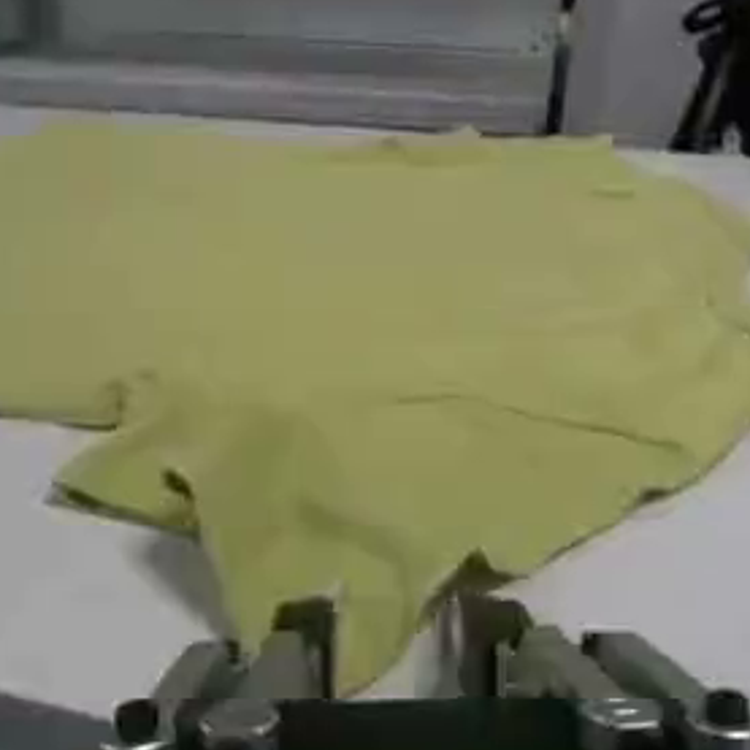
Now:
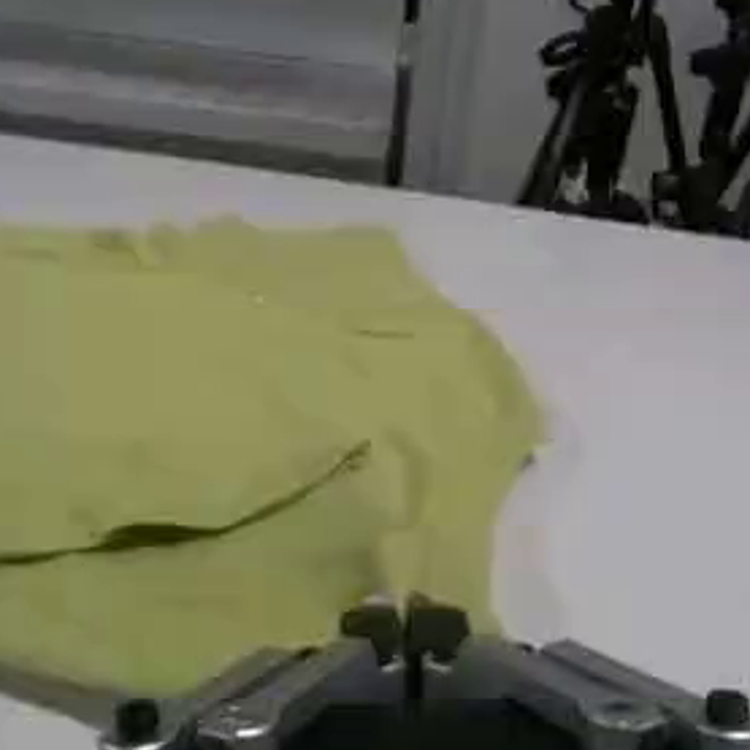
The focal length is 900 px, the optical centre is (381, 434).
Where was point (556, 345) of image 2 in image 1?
out of view
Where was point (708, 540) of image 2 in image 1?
out of view
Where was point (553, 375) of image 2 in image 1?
out of view
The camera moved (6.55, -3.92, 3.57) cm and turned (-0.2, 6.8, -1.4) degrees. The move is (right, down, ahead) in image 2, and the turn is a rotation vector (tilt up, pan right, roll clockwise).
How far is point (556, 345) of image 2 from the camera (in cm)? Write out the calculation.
Same point in image 1: out of view, so can't triangulate
Depth by eye ≈ 45.7 cm
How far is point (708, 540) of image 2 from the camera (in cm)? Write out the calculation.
Same point in image 1: out of view, so can't triangulate
Depth by eye ≈ 32.5 cm
